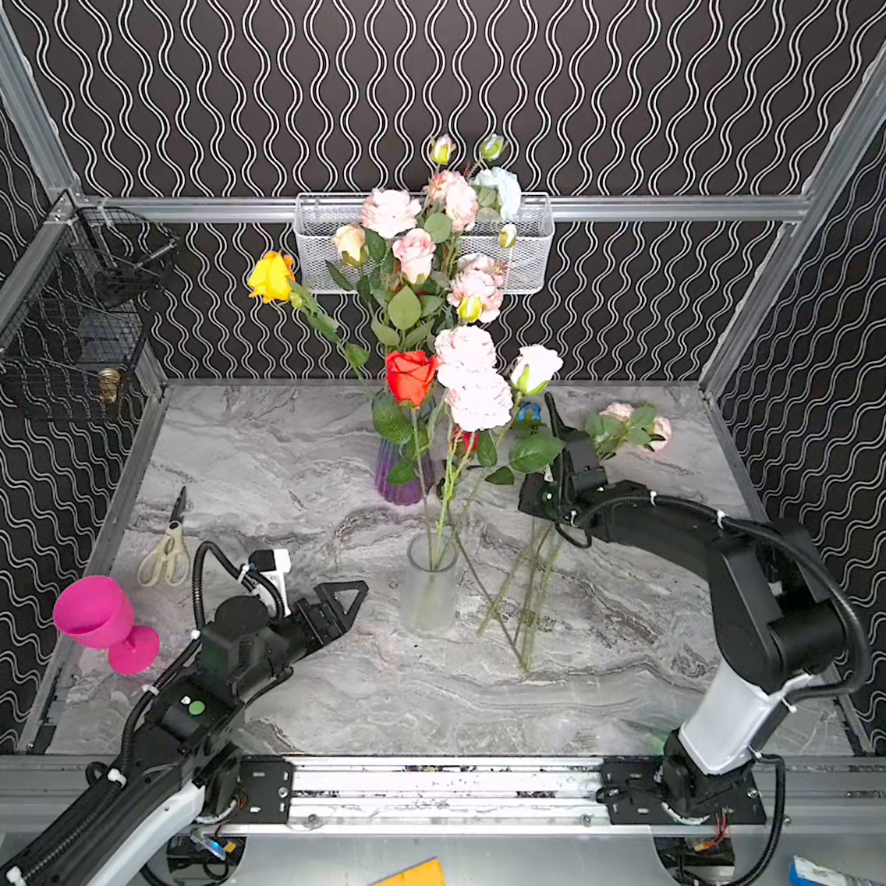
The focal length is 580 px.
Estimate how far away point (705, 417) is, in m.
1.169
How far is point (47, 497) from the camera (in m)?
0.904
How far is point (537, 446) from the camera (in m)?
0.669
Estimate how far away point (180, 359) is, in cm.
121.5
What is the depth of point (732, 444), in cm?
118.9
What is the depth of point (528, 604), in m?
0.908
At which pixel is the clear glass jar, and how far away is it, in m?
(430, 576), 0.815 m
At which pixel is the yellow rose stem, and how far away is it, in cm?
(271, 273), 77.7 cm
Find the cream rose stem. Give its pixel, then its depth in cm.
(350, 240), 80.9 cm
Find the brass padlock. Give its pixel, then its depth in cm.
(108, 377), 82.4 cm
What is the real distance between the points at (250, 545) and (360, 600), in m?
0.314
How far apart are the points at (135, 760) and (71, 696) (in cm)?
36.6
